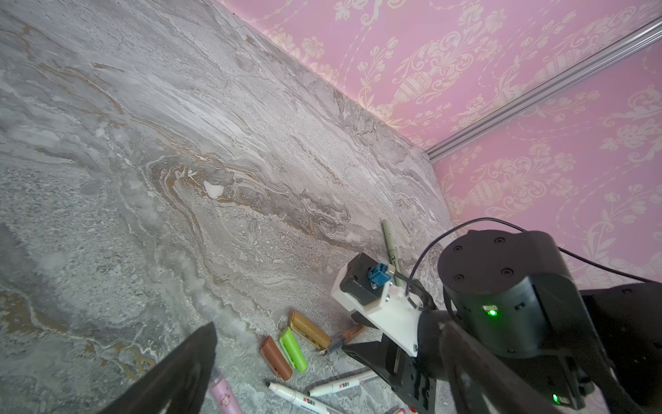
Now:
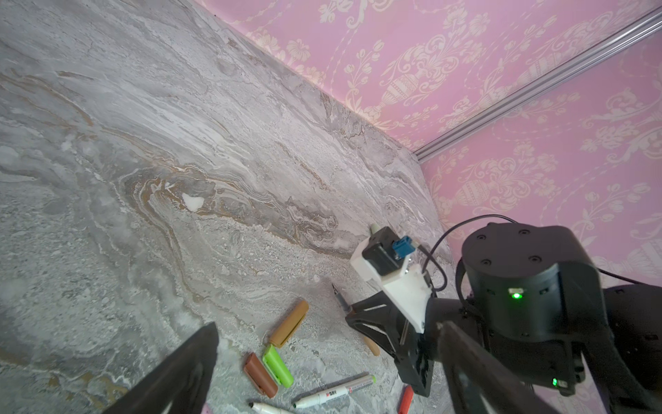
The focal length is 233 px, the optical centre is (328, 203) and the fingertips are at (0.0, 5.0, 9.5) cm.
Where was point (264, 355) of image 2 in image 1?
[280, 338]
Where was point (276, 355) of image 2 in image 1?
[292, 339]
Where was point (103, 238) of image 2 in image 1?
[132, 219]
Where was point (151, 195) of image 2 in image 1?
[175, 181]
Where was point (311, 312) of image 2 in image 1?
[324, 302]
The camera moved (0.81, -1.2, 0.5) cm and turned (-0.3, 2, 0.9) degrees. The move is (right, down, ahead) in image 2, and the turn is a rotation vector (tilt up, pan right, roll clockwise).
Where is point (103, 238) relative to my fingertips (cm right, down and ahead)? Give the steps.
Same point in image 1: (132, 219)
Lens distortion: small, but non-square pixels can throw off triangulation
Depth by eye ≈ 18.7 cm
Right of the camera ≈ -18.2 cm
Down from the camera ≈ 2.6 cm
Offset = (right, down, depth) − fingertips = (-18.2, 2.6, 18.7) − (0.0, 5.0, 9.5) = (-18.2, -2.4, 9.2) cm
If I closed now, would that point be between the fingertips? no
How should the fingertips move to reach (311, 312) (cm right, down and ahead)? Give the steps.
Same point in image 1: (324, 302)
Lens distortion: small
Without the rotation = (324, 302) rotated by (0.3, -2, -0.9) degrees = (317, 301)
Parallax in y = 301 − 312 = -11 px
Pixels from centre = 301 − 203 = 98 px
Depth = (focal length × move down − pixels from centre × move ahead) ÷ parallax = (233 × (-1.2) − 98 × 0.5) ÷ (-11) = (-279.6 − 49) ÷ (-11) = -328.6 ÷ (-11) = 29.9 cm
Right of the camera ≈ -2.1 cm
Down from the camera ≈ 13.1 cm
Offset = (right, down, depth) − fingertips = (-2.1, 13.1, 29.9) − (0.0, 5.0, 9.5) = (-2.1, 8.1, 20.4) cm
If I closed now, would that point be between the fingertips? no
